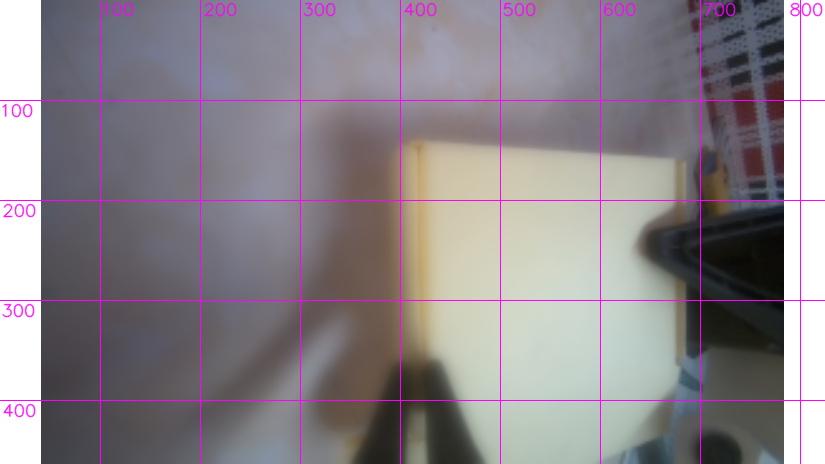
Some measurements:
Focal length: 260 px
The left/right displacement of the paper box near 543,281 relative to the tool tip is 5.7 cm right.
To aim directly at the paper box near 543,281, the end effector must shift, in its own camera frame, up.
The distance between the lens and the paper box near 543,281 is 11.7 cm.
